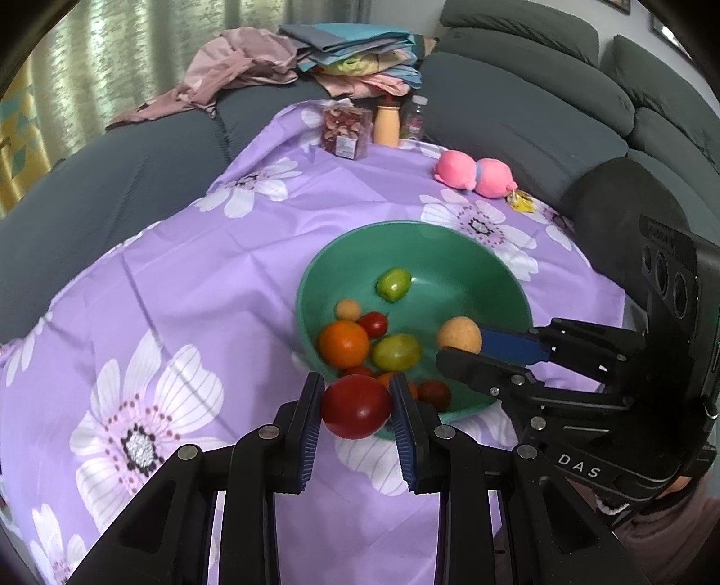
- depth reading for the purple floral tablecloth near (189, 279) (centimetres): 31.5
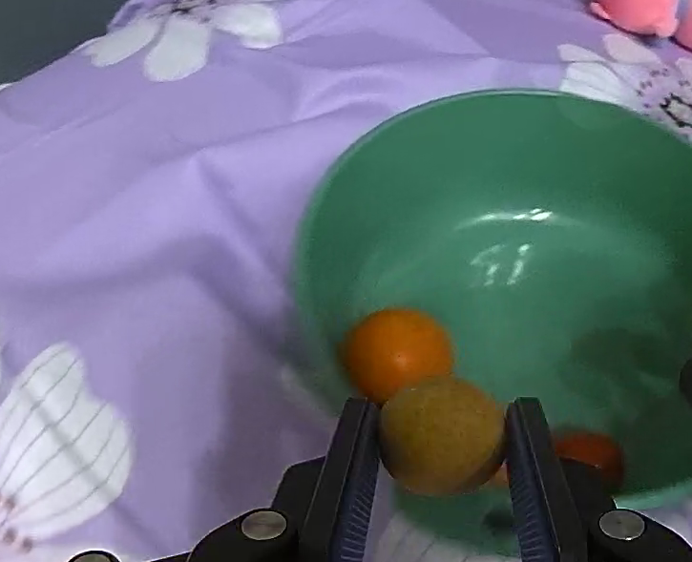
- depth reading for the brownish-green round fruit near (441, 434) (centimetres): 10.6
